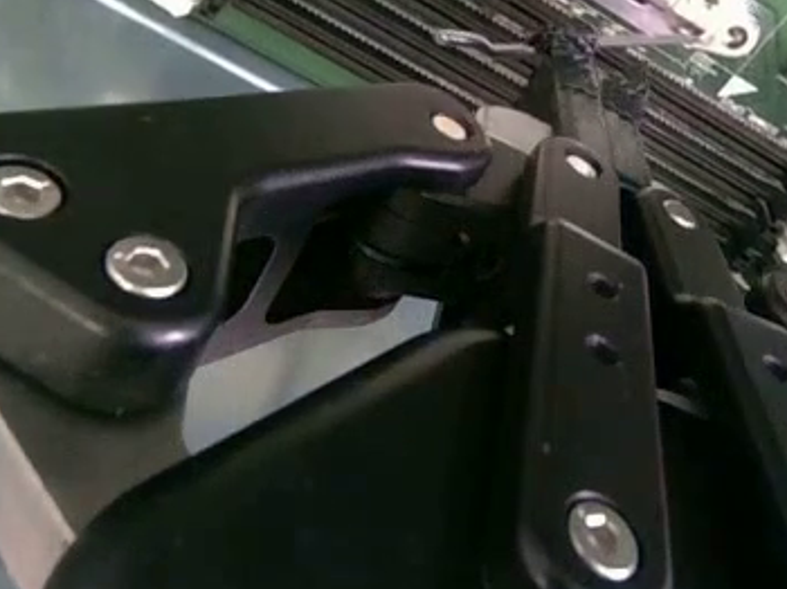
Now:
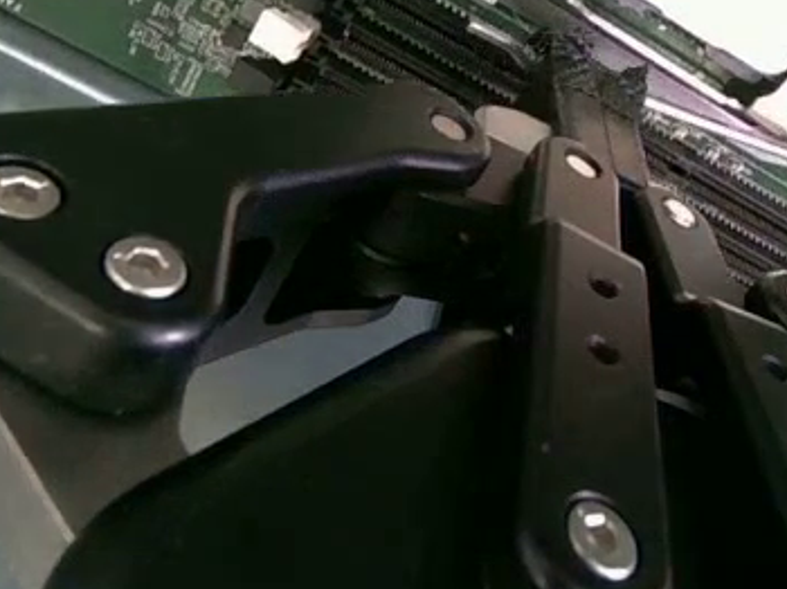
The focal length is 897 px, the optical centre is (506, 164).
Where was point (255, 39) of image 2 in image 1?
out of view
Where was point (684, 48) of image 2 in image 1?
out of view
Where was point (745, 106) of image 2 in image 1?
out of view
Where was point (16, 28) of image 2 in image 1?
out of view
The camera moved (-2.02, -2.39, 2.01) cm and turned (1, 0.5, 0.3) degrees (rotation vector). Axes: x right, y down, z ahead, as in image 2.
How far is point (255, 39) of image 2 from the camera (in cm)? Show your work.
Match in image 1: out of view, so can't triangulate
Depth ≈ 14.7 cm
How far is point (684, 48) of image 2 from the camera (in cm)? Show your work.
Match in image 1: out of view, so can't triangulate
Depth ≈ 16.1 cm
